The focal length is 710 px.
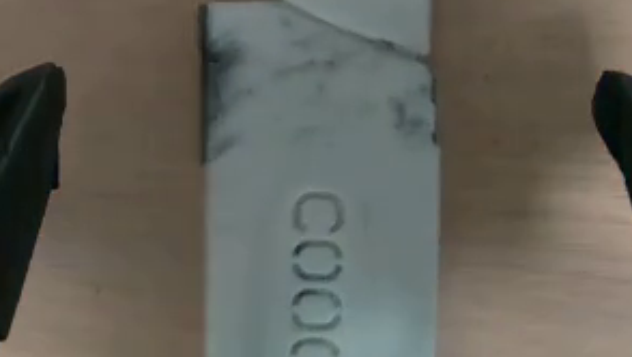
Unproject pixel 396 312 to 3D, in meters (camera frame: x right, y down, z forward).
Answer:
(0.016, 0.026, 0.144)

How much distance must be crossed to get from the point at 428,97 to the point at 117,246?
7.3 centimetres

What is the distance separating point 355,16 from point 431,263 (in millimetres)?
52

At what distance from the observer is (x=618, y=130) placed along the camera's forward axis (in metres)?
0.13

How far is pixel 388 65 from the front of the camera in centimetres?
14.0

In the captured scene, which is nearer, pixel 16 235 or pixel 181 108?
pixel 16 235

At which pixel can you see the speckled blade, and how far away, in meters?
[319,280], 0.142 meters

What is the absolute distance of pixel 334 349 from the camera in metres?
0.14

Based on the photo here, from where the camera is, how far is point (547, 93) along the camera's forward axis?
0.521 ft

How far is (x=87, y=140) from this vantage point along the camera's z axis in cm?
15.1

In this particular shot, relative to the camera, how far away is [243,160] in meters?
0.14

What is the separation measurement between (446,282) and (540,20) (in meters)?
0.06

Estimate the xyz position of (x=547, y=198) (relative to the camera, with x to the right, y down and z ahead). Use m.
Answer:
(0.051, 0.004, 0.160)

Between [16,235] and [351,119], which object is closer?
[16,235]

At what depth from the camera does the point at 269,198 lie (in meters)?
0.14

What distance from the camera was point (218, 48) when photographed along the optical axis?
0.462 ft

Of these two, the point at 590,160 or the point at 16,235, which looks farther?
the point at 590,160

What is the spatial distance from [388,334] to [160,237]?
0.05m
